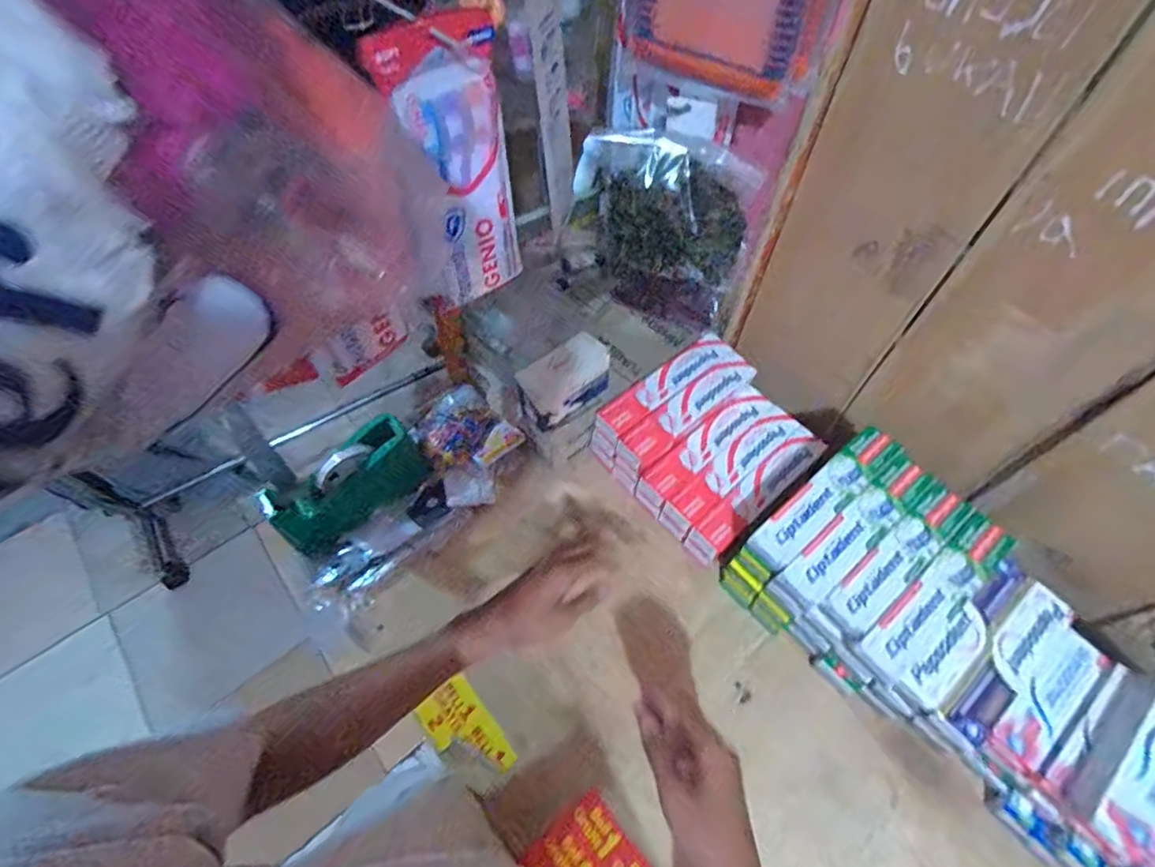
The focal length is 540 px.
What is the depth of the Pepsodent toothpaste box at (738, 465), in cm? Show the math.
Edges: (663, 527), (790, 417)
Physical span ≈ 22.6 cm
Span in pixels = √((790 − 663)² + (527 − 417)²) = 168 px
Distance from the camera = focal length × physical span / span in pixels = 540 × 22.6 / 168 = 72.6 cm
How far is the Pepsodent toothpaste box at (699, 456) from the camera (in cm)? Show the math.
Edges: (640, 502), (762, 396)
Physical span ≈ 22.0 cm
Span in pixels = √((762 − 640)² + (502 − 396)²) = 162 px
Distance from the camera = focal length × physical span / span in pixels = 540 × 22.0 / 162 = 73.3 cm
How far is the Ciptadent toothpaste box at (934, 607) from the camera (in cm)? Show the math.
Edges: (1013, 540), (873, 693)
Physical span ≈ 21.8 cm
Span in pixels = √((1013 − 873)² + (693 − 540)²) = 207 px
Distance from the camera = focal length × physical span / span in pixels = 540 × 21.8 / 207 = 56.9 cm
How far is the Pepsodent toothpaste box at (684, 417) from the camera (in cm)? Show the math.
Edges: (615, 477), (748, 364)
Physical span ≈ 23.5 cm
Span in pixels = √((748 − 615)² + (477 − 364)²) = 175 px
Distance from the camera = focal length × physical span / span in pixels = 540 × 23.5 / 175 = 72.5 cm
